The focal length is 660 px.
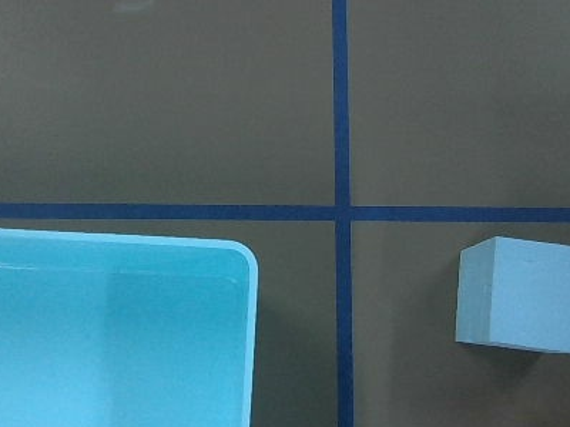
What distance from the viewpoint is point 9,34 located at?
17.51 inches

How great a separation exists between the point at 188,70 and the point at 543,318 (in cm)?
27.3

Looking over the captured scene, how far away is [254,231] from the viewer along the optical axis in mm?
432

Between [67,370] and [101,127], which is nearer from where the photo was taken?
[67,370]

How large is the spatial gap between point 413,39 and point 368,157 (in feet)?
0.298

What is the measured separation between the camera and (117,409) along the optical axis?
0.409 meters

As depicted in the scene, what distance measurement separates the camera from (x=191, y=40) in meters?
0.450

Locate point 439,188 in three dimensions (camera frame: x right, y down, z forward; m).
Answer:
(0.104, -0.017, 0.443)

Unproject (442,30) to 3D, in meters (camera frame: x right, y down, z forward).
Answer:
(0.110, -0.128, 0.460)

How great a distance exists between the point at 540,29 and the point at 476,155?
10.5 centimetres

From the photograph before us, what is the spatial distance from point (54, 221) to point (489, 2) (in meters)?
0.333

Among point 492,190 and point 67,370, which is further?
point 492,190

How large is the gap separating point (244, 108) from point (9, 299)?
0.194 meters

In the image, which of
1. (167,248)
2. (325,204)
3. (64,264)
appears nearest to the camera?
(167,248)

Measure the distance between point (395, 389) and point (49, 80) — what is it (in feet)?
0.998

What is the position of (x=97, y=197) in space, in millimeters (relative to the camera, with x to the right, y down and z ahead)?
(-122, -11, 431)

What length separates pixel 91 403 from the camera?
0.408 metres

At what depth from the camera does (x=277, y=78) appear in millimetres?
449

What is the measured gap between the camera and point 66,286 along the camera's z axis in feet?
1.375

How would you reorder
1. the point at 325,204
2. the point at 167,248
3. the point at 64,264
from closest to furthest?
the point at 167,248 → the point at 64,264 → the point at 325,204

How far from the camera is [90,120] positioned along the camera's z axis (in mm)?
438

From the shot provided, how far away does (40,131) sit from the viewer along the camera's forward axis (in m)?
0.436
